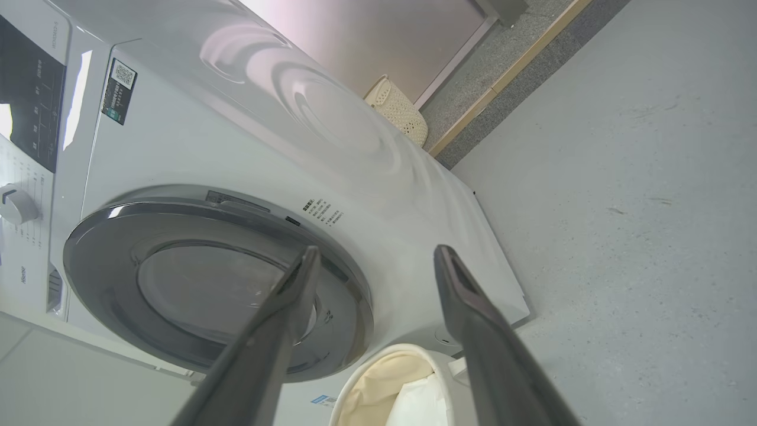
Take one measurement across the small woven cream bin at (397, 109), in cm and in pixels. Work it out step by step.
True size: about 26.4 cm
Edge pixels: (373, 85), (426, 138)
Size in pixels = sqrt((426 - 373)^2 + (138 - 85)^2) = 75 px
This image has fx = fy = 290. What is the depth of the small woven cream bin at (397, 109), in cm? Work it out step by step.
Distance = focal length * true size / size in pixels = 290 * 26.4 / 75 = 102.1 cm
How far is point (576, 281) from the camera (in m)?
0.545
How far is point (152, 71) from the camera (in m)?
0.286
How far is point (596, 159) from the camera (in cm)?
64.6
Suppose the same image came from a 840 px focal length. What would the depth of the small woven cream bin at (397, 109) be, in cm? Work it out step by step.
Distance = focal length * true size / size in pixels = 840 * 26.4 / 75 = 295.7 cm
